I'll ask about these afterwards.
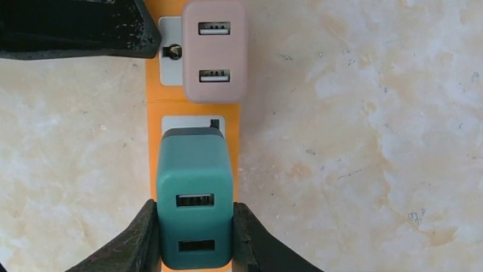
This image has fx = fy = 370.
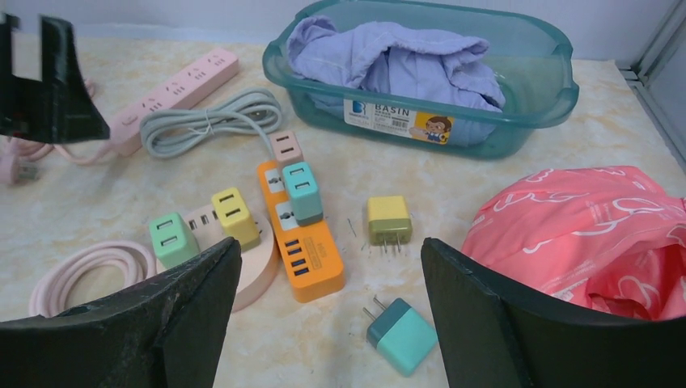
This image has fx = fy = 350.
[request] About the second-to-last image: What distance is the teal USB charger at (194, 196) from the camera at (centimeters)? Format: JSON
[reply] {"estimate_cm": 12.1}
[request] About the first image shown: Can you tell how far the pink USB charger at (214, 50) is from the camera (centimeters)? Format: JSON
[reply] {"estimate_cm": 14.2}
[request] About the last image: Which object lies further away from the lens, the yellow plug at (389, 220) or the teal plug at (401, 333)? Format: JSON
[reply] {"estimate": "yellow plug"}
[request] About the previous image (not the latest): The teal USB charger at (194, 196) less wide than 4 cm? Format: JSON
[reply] {"estimate": true}
